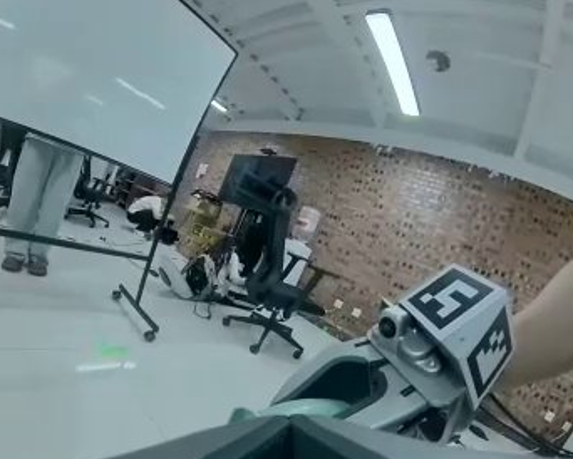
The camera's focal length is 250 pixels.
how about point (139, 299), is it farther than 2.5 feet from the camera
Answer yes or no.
yes

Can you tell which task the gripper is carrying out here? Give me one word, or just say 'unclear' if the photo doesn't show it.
Unclear

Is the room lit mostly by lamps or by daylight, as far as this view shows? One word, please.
Lamps

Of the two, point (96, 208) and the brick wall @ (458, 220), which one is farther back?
point (96, 208)

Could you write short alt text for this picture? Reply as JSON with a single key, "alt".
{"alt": "Tilted wide-angle view of a room with a brick wall, a black office chair, a wheeled whiteboard with someone's legs visible below it, and a device bearing black-and-white square markers in the foreground."}

